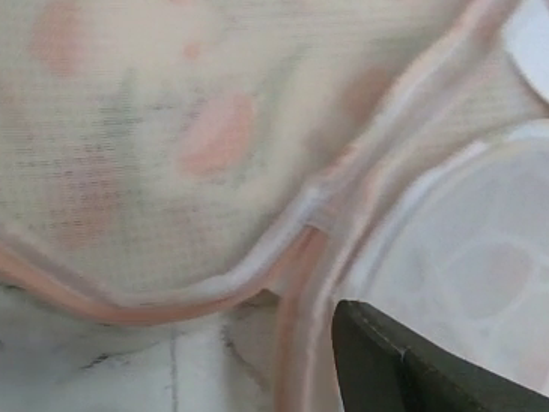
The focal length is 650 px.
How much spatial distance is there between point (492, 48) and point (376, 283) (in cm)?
8.5

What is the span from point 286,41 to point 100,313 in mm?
103

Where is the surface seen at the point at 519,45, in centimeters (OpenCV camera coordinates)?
(7.7, -5.1, 22.3)

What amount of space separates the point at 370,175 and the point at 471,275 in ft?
0.200

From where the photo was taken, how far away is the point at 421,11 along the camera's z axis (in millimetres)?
231

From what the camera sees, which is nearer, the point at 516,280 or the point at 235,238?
the point at 235,238

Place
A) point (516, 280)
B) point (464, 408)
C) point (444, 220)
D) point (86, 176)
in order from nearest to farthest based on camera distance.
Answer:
point (464, 408), point (86, 176), point (444, 220), point (516, 280)

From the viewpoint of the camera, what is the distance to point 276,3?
209 millimetres

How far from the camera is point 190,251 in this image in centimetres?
20.1

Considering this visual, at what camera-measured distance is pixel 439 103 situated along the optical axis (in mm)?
210

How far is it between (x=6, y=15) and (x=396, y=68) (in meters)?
0.126

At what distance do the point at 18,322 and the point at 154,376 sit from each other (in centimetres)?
4.5

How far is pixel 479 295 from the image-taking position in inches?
9.27

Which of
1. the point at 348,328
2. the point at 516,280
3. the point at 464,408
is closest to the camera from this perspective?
the point at 464,408

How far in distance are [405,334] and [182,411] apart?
4.12 inches

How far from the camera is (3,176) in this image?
176mm

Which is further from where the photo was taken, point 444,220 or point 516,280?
point 516,280

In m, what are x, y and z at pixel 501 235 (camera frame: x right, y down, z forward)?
(0.076, 0.010, 0.234)

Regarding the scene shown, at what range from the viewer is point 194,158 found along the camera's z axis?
0.201m

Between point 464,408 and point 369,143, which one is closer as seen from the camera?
point 464,408

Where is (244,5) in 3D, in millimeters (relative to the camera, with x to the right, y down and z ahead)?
(-10, -62, 205)

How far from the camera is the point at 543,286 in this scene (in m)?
0.250

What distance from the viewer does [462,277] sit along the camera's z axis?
229 millimetres
